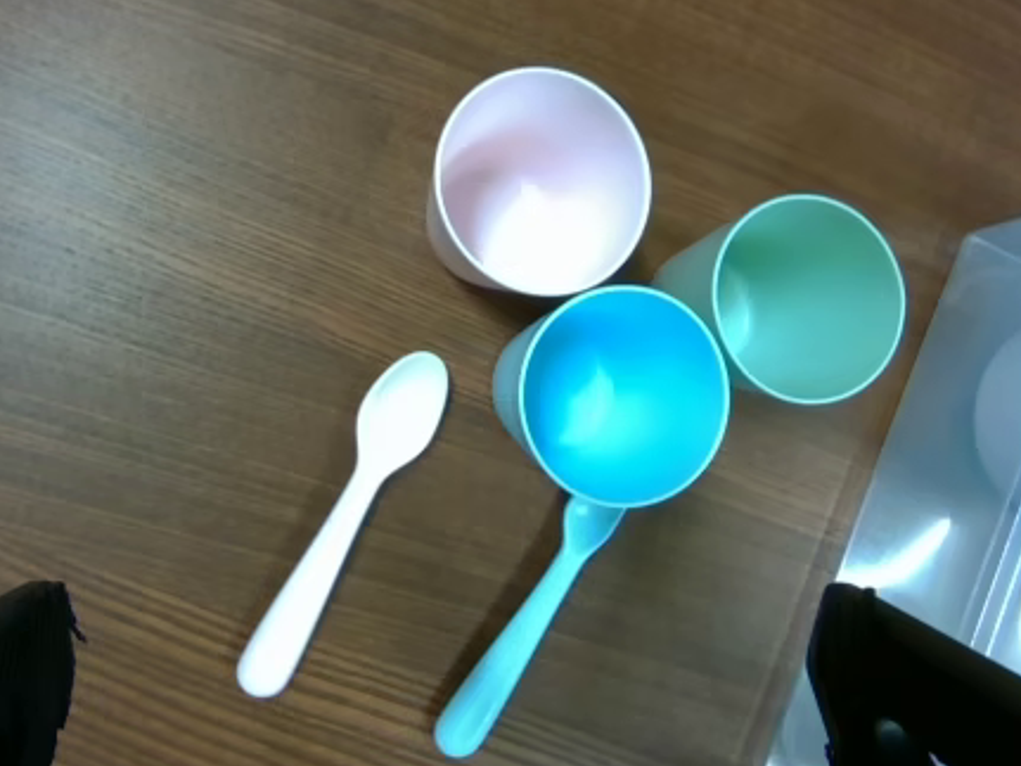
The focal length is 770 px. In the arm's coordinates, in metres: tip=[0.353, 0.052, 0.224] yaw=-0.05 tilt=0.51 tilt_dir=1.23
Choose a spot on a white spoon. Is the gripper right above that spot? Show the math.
White spoon: pixel (406, 397)
Going straight down, the gripper lands at: (356, 446)
Error right in the picture ~ 0.021 m
Error up in the picture ~ 0.020 m
Picture right, in the arm's axes = (cos(yaw), sin(yaw)) = (cos(-0.05), sin(-0.05)) = (0.999, -0.050)
Picture up, in the arm's axes = (-sin(yaw), cos(yaw)) = (0.050, 0.999)
Move = error right * picture right + error up * picture up = 0.021 * (0.999, -0.050) + 0.020 * (0.050, 0.999) = (0.022, 0.019) m
Target = tip + move = (0.353, 0.052) + (0.022, 0.019) = (0.375, 0.071) m
Length of the move = sqrt(0.022**2 + 0.019**2) = 0.029 m
Lined up (within 0.02 m)? 0.029 >= 0.02, so no
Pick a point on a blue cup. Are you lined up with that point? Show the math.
Blue cup: pixel (612, 378)
Going straight down, the gripper lands at: (356, 446)
Error right in the picture ~ 0.110 m
Error up in the picture ~ 0.030 m
Picture right, in the arm's axes = (cos(yaw), sin(yaw)) = (cos(-0.05), sin(-0.05)) = (0.999, -0.050)
Picture up, in the arm's axes = (-sin(yaw), cos(yaw)) = (0.050, 0.999)
Move = error right * picture right + error up * picture up = 0.110 * (0.999, -0.050) + 0.030 * (0.050, 0.999) = (0.111, 0.024) m
Target = tip + move = (0.353, 0.052) + (0.111, 0.024) = (0.464, 0.076) m
Length of the move = sqrt(0.111**2 + 0.024**2) = 0.114 m
Lined up (within 0.02 m)? 0.114 >= 0.02, so no
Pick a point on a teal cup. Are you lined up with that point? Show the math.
Teal cup: pixel (790, 278)
Going straight down, the gripper lands at: (356, 446)
Error right in the picture ~ 0.185 m
Error up in the picture ~ 0.073 m
Picture right, in the arm's axes = (cos(yaw), sin(yaw)) = (cos(-0.05), sin(-0.05)) = (0.999, -0.050)
Picture up, in the arm's axes = (-sin(yaw), cos(yaw)) = (0.050, 0.999)
Move = error right * picture right + error up * picture up = 0.185 * (0.999, -0.050) + 0.073 * (0.050, 0.999) = (0.188, 0.064) m
Target = tip + move = (0.353, 0.052) + (0.188, 0.064) = (0.541, 0.116) m
Length of the move = sqrt(0.188**2 + 0.064**2) = 0.199 m
Lined up (within 0.02 m)? 0.199 >= 0.02, so no
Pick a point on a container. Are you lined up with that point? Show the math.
Container: pixel (970, 551)
Going straight down, the gripper lands at: (356, 446)
Error right in the picture ~ 0.232 m
Error up in the picture ~ -0.035 m
Picture right, in the arm's axes = (cos(yaw), sin(yaw)) = (cos(-0.05), sin(-0.05)) = (0.999, -0.050)
Picture up, in the arm's axes = (-sin(yaw), cos(yaw)) = (0.050, 0.999)
Move = error right * picture right + error up * picture up = 0.232 * (0.999, -0.050) + (-0.035) * (0.050, 0.999) = (0.230, -0.047) m
Target = tip + move = (0.353, 0.052) + (0.230, -0.047) = (0.583, 0.005) m
Length of the move = sqrt(0.230**2 + (-0.047)**2) = 0.235 m
Lined up (within 0.02 m)? 0.235 >= 0.02, so no
